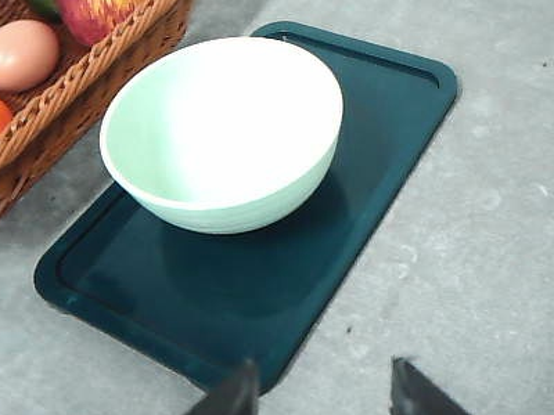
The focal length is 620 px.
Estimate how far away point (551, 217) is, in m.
0.360
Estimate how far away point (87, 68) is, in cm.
38.3
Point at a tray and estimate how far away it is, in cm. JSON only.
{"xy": [201, 302], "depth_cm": 34.5}
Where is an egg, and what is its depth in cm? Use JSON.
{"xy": [20, 56], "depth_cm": 43.0}
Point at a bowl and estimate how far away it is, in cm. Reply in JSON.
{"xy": [219, 136], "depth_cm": 39.8}
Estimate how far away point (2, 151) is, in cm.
34.8
